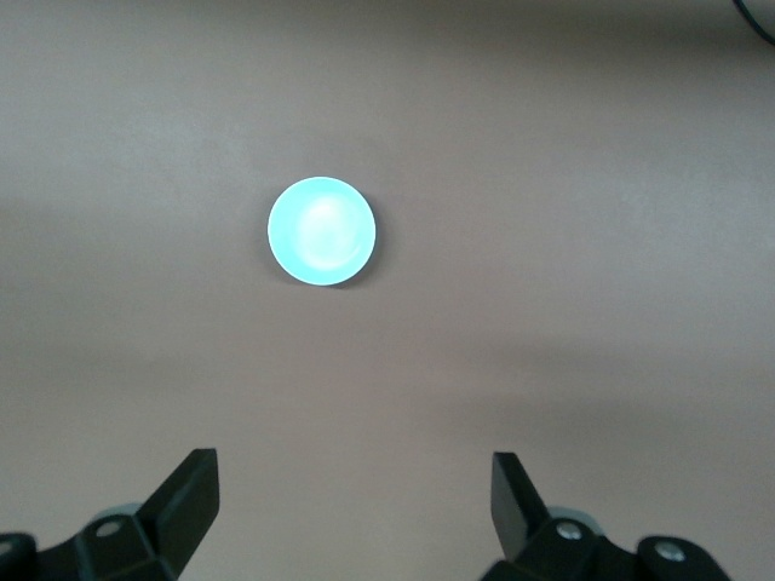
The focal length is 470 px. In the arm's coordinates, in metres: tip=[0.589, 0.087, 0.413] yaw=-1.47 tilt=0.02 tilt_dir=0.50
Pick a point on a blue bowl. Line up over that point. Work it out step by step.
Blue bowl: pixel (322, 231)
Spot straight below the gripper: (381, 307)
Error right in the image ~ -0.069 m
Error up in the image ~ 0.094 m
Image right, in the arm's axes = (cos(yaw), sin(yaw)) = (cos(-1.47), sin(-1.47)) = (0.101, -0.995)
Image up, in the arm's axes = (-sin(yaw), cos(yaw)) = (0.995, 0.101)
Move = error right * image right + error up * image up = -0.069 * (0.101, -0.995) + 0.094 * (0.995, 0.101) = (0.087, 0.078) m
Target = tip + move = (0.589, 0.087) + (0.087, 0.078) = (0.676, 0.165) m
Length of the move = sqrt(0.087**2 + 0.078**2) = 0.117 m
Lined up before the move (within 0.02 m)? 0.117 >= 0.02, so no
